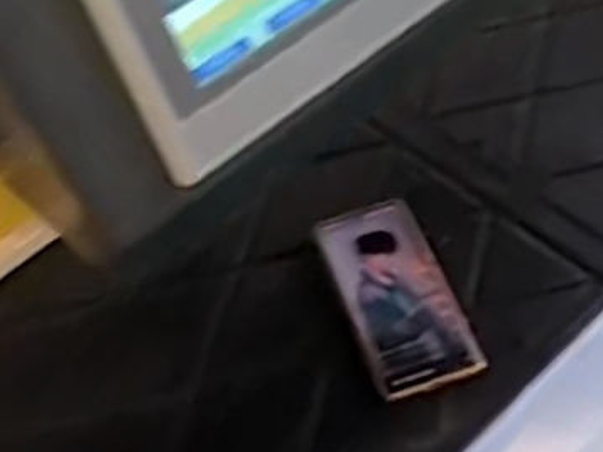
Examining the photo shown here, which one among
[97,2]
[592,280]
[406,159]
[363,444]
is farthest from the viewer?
[406,159]

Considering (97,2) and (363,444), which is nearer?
(97,2)

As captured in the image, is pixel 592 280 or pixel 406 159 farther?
pixel 406 159

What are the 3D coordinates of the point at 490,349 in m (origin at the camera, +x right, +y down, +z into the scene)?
(0.139, 0.091, 0.716)

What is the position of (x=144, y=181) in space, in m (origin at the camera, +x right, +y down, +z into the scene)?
(-0.062, -0.018, 0.391)

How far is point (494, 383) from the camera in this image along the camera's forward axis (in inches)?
27.77

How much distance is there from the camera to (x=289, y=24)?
0.41 m

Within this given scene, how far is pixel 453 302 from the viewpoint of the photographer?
0.72 m

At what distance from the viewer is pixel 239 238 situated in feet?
2.58

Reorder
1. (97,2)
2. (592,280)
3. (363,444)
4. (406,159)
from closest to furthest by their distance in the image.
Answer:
(97,2)
(363,444)
(592,280)
(406,159)

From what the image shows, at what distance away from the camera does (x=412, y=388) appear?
0.69 metres

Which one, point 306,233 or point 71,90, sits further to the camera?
point 306,233

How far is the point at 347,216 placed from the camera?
78.6cm

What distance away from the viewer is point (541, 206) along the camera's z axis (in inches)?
30.99

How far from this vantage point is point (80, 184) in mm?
380

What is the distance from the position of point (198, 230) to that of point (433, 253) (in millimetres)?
186

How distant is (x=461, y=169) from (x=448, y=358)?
191 millimetres

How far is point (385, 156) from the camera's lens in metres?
0.83

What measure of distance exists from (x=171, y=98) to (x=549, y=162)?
0.50 metres

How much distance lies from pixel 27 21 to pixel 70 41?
0.057ft

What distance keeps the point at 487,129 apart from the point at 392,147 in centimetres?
8.7

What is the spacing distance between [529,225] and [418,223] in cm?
8.8

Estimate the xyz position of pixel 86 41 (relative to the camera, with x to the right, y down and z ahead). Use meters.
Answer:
(-0.079, -0.068, 0.369)
